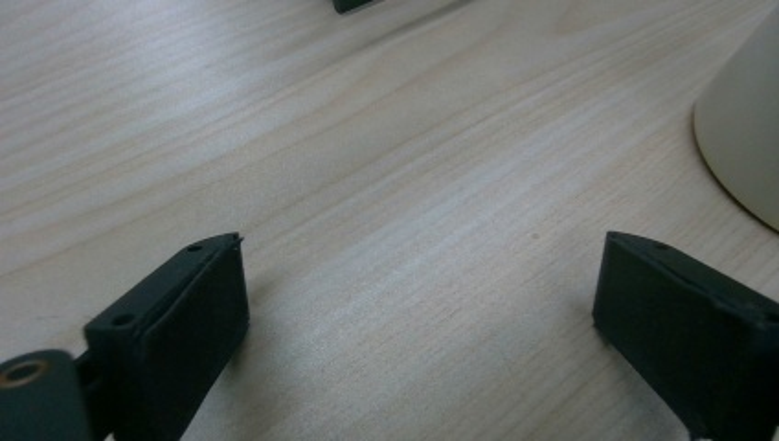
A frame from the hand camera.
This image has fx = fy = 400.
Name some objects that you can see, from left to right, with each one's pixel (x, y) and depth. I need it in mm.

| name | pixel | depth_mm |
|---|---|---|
| black plastic object | [153, 355] | 66 |
| black plastic object | [708, 342] | 69 |
| white cylindrical container | [737, 116] | 109 |

